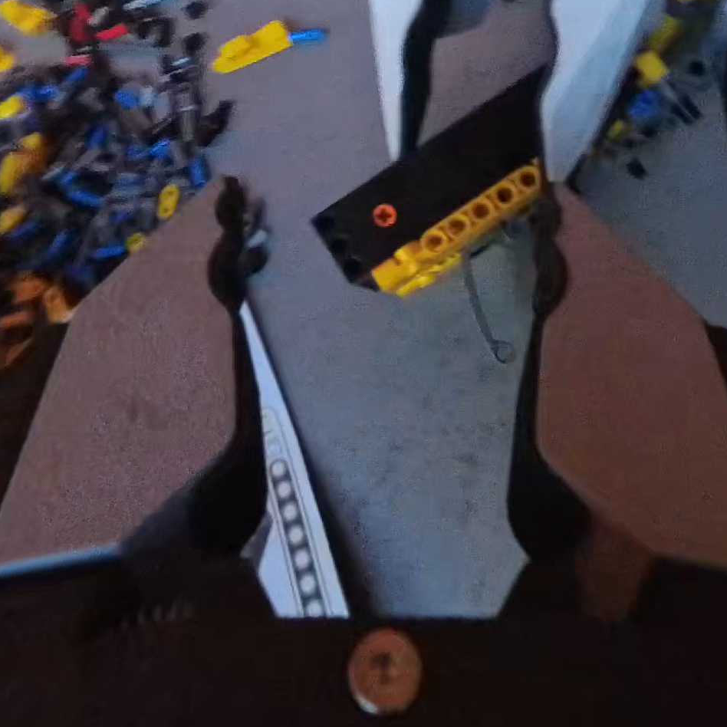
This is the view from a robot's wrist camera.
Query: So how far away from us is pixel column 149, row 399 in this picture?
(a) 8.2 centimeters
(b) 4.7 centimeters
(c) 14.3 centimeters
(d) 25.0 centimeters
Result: a
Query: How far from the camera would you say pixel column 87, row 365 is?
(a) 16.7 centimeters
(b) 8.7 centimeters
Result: b
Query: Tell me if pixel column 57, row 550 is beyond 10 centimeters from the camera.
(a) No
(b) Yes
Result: a
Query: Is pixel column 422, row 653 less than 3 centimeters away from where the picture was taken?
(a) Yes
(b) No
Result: b
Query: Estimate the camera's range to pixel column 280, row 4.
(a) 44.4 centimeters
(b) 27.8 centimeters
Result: b
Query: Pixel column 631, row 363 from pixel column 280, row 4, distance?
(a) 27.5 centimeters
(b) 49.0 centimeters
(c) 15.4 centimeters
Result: a
